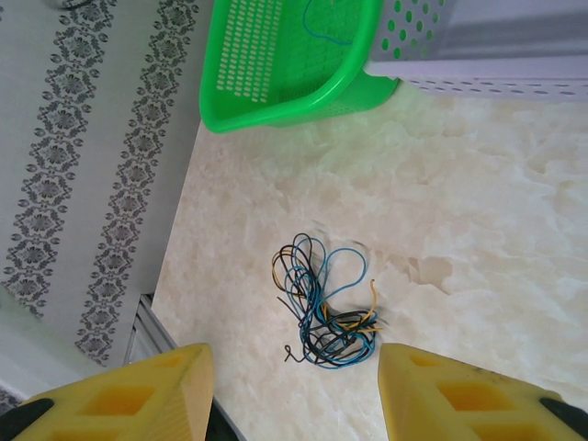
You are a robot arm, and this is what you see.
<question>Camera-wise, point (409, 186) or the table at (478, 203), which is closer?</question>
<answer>The table at (478, 203).</answer>
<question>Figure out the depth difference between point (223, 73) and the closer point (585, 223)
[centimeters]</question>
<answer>~22.9 centimetres.</answer>
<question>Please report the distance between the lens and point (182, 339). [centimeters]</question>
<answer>~59.7 centimetres.</answer>
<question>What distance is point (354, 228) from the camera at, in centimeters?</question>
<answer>~36.4 centimetres.</answer>
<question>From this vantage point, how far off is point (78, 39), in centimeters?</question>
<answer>~57.6 centimetres.</answer>
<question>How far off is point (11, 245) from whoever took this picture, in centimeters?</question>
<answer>~59.4 centimetres.</answer>
